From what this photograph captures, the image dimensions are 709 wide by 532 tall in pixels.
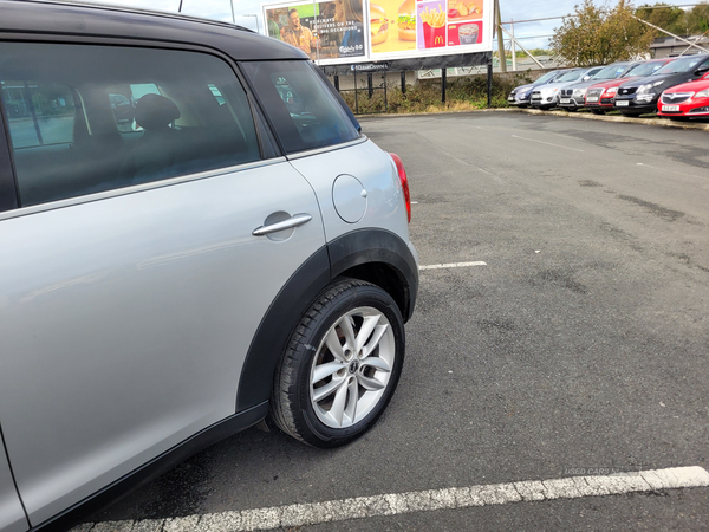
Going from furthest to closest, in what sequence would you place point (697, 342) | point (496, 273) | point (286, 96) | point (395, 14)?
point (395, 14), point (496, 273), point (697, 342), point (286, 96)

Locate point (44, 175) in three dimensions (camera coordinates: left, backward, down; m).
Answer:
(0.92, -1.59, -0.27)

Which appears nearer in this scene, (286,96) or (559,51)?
(286,96)

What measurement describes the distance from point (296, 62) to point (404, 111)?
32.0 meters

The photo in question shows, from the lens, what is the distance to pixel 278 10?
3406cm

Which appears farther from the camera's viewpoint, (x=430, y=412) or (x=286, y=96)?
(x=430, y=412)

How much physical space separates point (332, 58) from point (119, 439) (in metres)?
34.1

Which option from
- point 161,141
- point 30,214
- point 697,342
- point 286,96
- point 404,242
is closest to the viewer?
point 30,214

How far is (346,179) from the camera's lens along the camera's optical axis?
2.38 m

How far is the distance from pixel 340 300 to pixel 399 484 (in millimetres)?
831

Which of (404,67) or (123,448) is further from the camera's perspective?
(404,67)

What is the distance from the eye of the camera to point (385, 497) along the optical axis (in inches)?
88.0

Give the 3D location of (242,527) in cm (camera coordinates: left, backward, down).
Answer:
(44, -210, 103)

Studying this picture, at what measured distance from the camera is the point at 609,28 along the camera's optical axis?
101ft

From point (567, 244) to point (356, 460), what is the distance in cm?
387

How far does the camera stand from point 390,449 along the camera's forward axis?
2523 mm

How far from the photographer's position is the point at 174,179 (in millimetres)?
1860

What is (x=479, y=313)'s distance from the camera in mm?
3971

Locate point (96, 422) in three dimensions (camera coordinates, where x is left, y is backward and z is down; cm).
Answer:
(80, -165, 48)

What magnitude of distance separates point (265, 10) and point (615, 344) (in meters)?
36.0

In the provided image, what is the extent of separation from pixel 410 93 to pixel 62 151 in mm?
34666

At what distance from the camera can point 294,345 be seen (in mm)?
2189

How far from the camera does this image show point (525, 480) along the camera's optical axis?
90.0 inches
